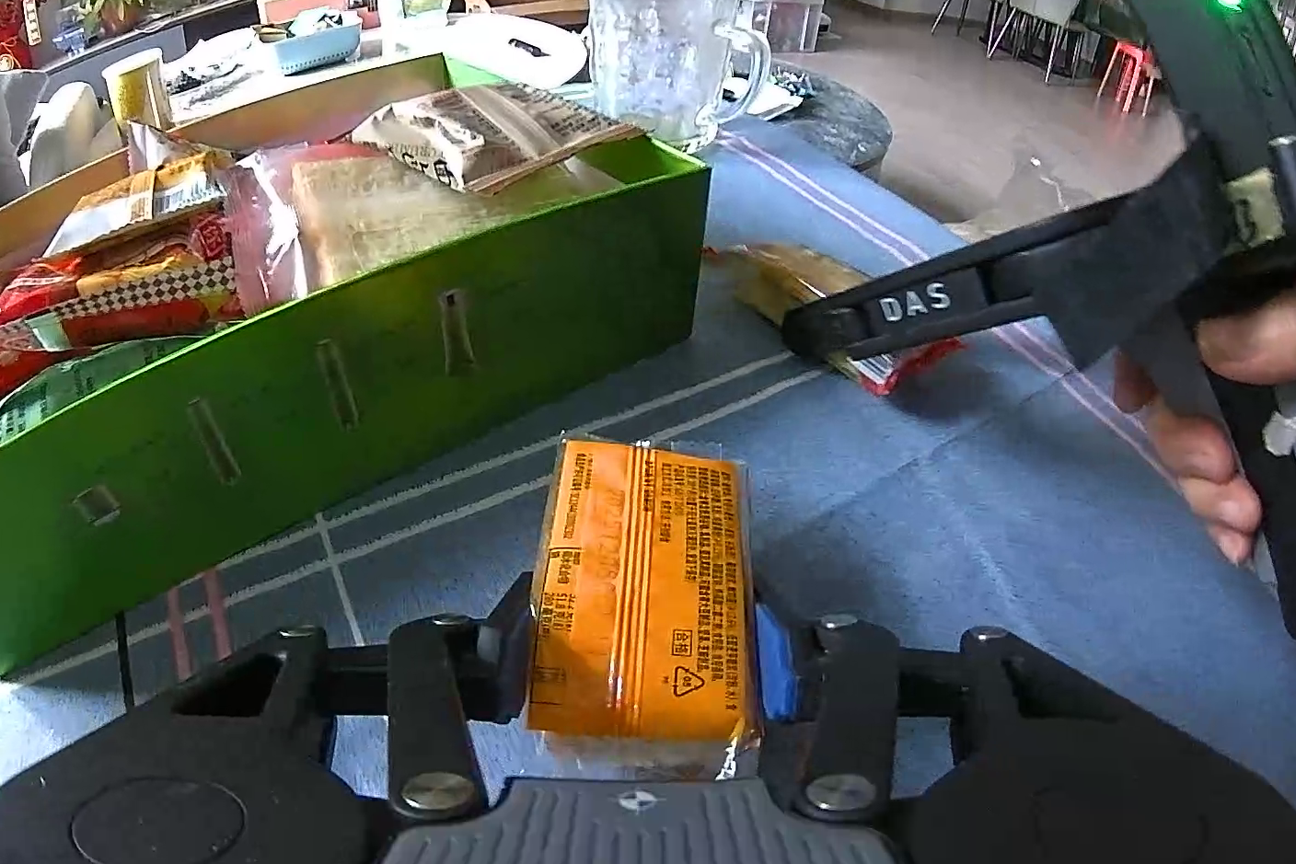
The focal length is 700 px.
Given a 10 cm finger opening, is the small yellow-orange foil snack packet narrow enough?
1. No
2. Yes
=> 2
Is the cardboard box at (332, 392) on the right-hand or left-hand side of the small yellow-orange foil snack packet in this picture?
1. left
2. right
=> 1
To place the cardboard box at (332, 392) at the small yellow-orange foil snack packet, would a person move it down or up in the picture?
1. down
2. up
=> 1
